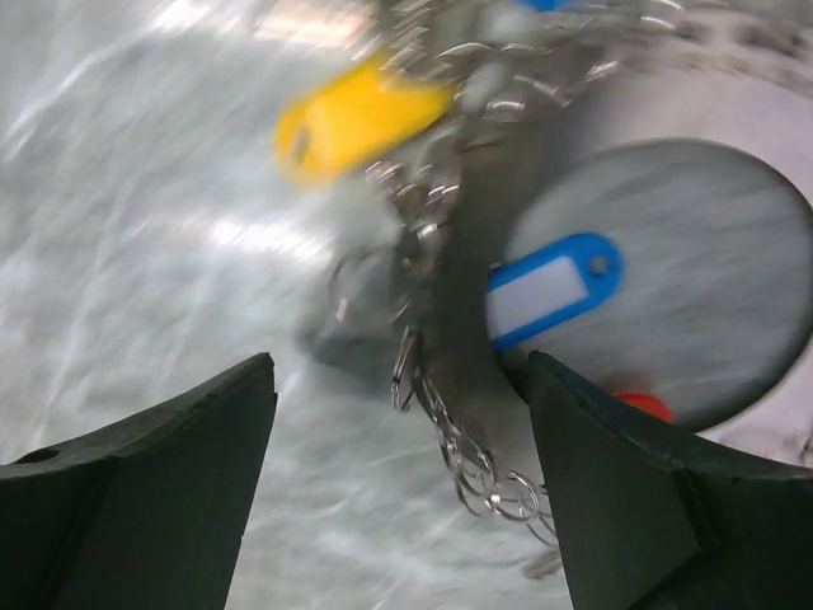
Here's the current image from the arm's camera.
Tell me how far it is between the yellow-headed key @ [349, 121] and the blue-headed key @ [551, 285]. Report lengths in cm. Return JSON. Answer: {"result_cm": 6.9}
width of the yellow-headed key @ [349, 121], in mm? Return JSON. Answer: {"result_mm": 22}
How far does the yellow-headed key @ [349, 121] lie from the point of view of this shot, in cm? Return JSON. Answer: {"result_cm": 12.8}
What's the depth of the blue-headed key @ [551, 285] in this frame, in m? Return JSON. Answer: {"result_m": 0.136}
